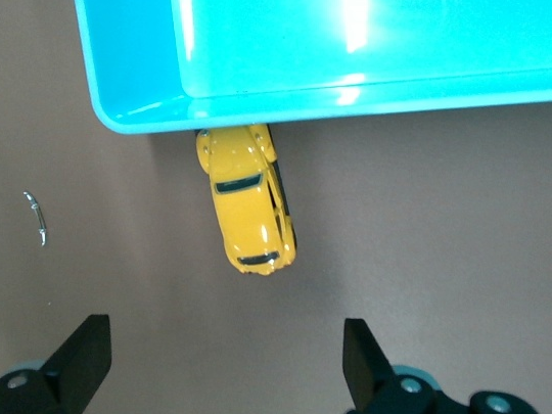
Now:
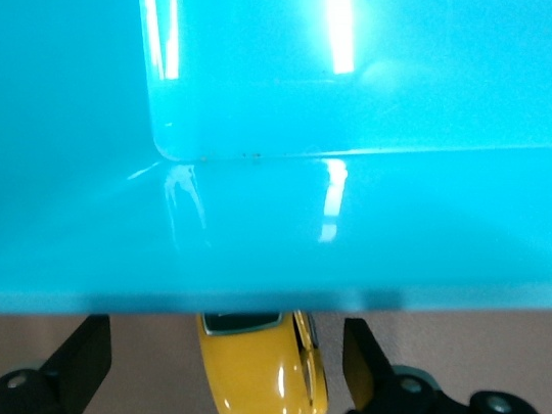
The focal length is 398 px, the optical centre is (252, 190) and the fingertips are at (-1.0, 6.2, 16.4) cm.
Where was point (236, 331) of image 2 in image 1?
[233, 191]
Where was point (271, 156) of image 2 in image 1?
[254, 93]
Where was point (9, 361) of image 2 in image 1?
[89, 227]
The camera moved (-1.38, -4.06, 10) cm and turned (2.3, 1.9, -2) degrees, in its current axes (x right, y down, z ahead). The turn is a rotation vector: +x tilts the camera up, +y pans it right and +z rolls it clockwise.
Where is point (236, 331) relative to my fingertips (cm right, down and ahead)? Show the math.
Match in image 1: (233, 191)
Lens distortion: small
Corrected for the turn = (233, 191) rotated by (-2.3, -1.9, 2) degrees = (219, 206)
Parallax in y = 206 - 331 = -125 px
Pixels from centre = 206 - 190 = 16 px
Depth = (focal length * move down - pixels from centre * move ahead) / parallax = (398 * (-4.06) - 16 * 10) / (-125) = (-1615.88 - 160) / (-125) = -1775.88 / (-125) = 14.2 cm
Right of the camera = (x - centre x) * depth / focal length = (236 - 252) * 14.2 / 398 = -0.6 cm
Down from the camera = (y - centre y) * depth / focal length = (331 - 190) * 14.2 / 398 = 5.0 cm
From the fingertips = (right, down, depth) - fingertips = (-0.6, 5.0, 14.2) - (-1.0, 6.2, 16.4) = (0.4, -1.2, -2.2) cm
Would closing now pinch that exact spot? maybe
